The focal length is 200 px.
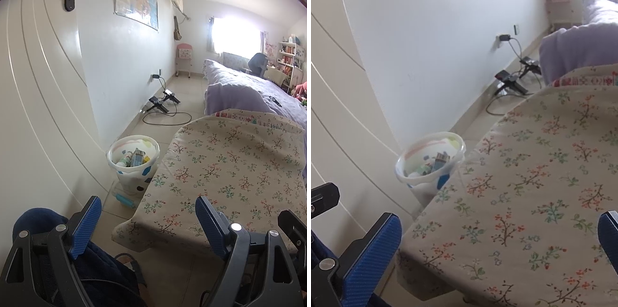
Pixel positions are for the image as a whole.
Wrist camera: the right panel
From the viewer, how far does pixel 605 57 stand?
0.298m

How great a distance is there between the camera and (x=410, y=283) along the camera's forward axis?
0.988 feet

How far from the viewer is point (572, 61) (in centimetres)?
36.1

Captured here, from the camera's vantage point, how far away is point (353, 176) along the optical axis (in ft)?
1.749

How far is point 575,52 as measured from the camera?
1.136ft

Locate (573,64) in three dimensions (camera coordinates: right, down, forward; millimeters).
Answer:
(229, -195, 362)

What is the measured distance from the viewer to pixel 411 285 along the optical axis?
0.301 meters

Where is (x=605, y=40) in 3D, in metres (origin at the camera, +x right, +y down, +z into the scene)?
(0.274, -0.229, 0.287)

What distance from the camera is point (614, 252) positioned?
65 mm

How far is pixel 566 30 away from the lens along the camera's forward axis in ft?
1.154
